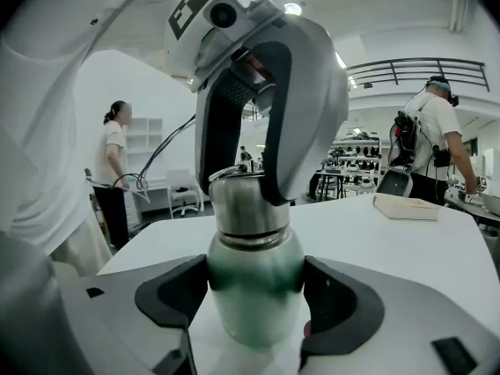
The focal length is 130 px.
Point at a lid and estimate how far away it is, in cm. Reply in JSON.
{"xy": [242, 210], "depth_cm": 5.9}
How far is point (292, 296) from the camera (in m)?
0.068
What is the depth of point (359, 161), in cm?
283.1
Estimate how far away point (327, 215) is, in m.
0.366
